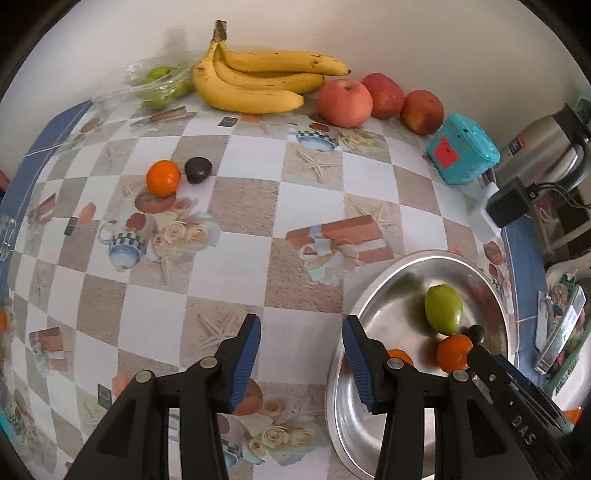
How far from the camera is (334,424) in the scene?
0.422 feet

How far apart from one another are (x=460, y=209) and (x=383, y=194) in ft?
0.448

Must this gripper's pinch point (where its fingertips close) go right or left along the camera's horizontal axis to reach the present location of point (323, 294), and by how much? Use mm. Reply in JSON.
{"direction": "right", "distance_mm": 20}

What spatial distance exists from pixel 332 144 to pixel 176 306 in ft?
0.798

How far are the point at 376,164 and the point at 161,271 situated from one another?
26.3 cm

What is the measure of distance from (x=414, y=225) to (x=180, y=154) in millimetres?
280

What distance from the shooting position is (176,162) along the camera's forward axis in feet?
0.695

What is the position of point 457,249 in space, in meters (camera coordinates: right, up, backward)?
(0.195, 0.013, -0.231)

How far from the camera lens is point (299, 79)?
0.792 feet

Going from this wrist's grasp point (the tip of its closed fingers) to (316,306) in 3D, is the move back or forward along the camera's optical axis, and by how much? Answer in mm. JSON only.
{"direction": "forward", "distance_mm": 57}

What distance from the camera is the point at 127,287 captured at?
0.166 m

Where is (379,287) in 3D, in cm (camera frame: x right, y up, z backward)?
(6.1, -2.1, -16.6)

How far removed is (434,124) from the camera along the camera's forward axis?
268 millimetres

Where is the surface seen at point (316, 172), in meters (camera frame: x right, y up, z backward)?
(0.018, 0.094, -0.230)

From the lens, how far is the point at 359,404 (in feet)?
0.535

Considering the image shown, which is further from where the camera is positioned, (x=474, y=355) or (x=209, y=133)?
(x=209, y=133)

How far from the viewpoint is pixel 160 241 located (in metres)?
0.185

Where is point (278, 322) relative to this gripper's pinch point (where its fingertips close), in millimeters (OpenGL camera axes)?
(-17, -16, -49)

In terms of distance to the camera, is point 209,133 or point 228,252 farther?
point 209,133

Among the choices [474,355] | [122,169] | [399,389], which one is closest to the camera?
[399,389]

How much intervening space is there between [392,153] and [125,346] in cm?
37.5

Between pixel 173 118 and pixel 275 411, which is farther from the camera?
pixel 173 118

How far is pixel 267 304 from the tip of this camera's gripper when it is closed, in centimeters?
5.8

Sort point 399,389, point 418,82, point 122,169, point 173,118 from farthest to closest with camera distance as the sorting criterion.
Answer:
point 418,82, point 173,118, point 122,169, point 399,389

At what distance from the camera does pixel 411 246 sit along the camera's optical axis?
0.220m

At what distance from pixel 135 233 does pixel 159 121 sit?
18.1 centimetres

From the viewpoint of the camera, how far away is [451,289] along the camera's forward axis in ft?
0.576
